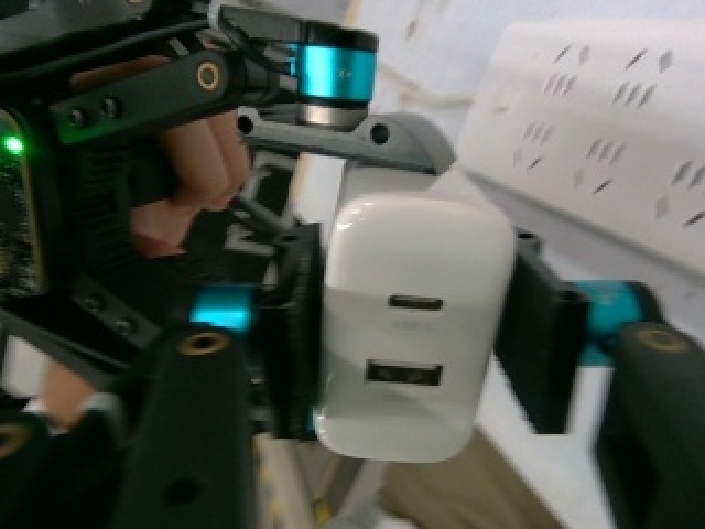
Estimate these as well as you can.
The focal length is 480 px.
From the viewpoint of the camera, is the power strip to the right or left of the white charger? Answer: right
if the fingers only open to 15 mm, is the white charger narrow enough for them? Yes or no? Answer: no
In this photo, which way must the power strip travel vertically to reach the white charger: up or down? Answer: down
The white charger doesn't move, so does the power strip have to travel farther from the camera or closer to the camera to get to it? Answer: closer
